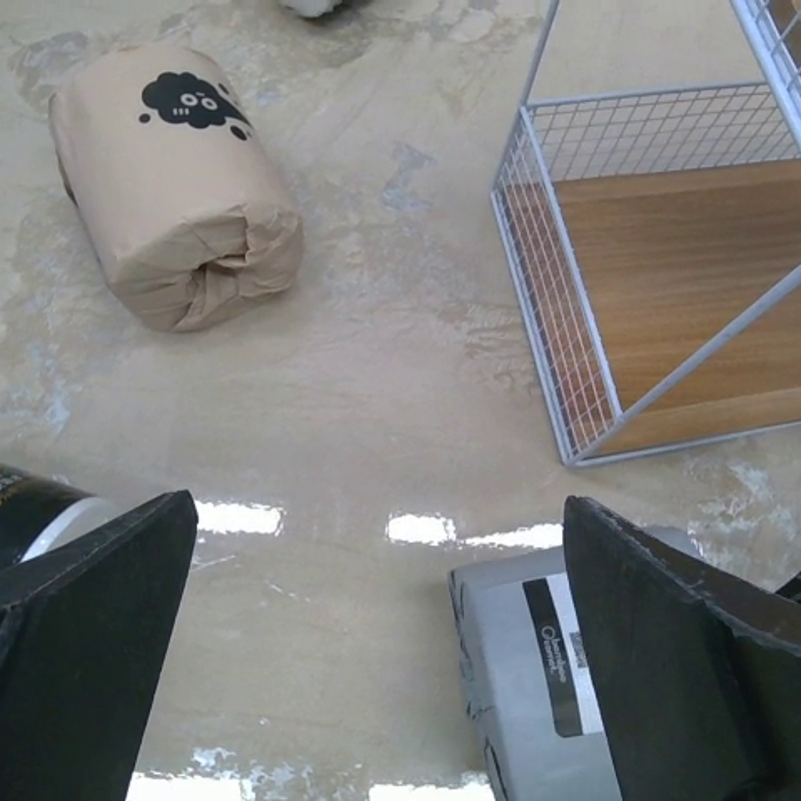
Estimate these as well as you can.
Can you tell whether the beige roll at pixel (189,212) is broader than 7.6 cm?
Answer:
Yes
